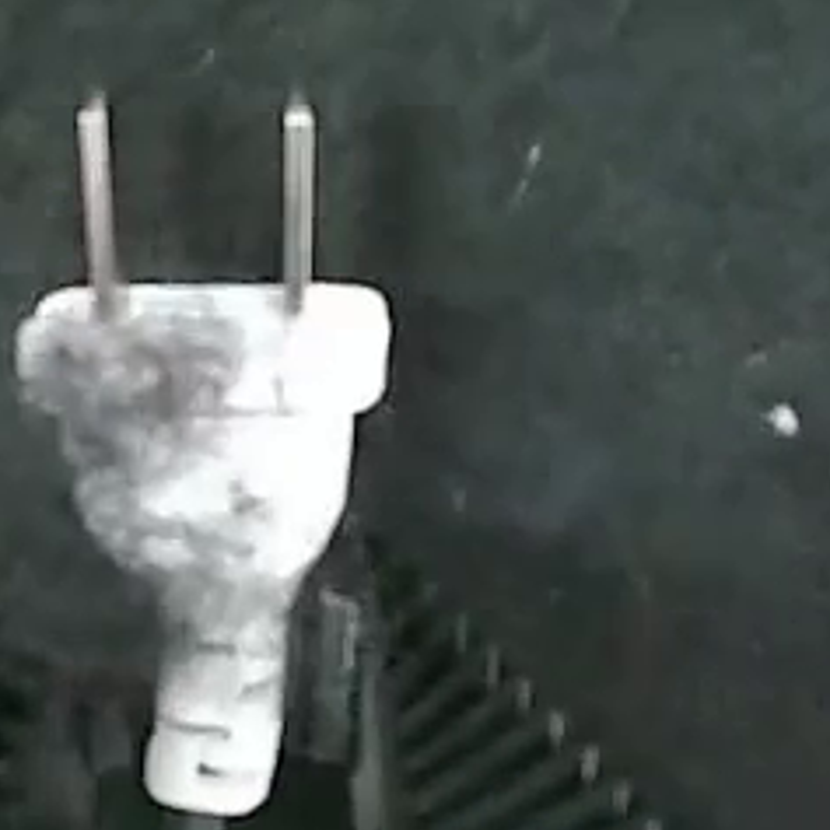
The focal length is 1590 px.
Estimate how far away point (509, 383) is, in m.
0.121
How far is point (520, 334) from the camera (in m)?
0.120
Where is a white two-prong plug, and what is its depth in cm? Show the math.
Location: (204, 404)
Endpoints: (27, 396), (348, 484)
Apparent size = √((348 − 27)² + (484 − 396)²) = 333 px
True size ≈ 2.3 cm
Distance = focal length × true size / apparent size = 1590 × 2.3 / 333 = 11.0 cm
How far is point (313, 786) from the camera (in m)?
0.133
